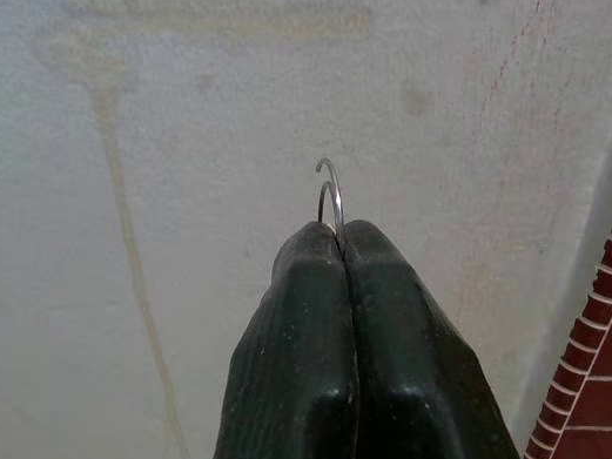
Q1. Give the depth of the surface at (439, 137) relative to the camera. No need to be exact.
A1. Its depth is about 27 cm.

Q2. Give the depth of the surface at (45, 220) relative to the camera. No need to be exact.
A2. Its depth is about 31 cm.

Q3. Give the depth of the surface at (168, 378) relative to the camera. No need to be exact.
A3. Its depth is about 39 cm.

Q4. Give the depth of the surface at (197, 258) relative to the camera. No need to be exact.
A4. Its depth is about 33 cm.

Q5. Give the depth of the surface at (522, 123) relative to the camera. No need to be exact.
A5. Its depth is about 27 cm.

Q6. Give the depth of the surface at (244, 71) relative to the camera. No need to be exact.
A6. Its depth is about 26 cm.

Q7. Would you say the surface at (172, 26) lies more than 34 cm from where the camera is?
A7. no

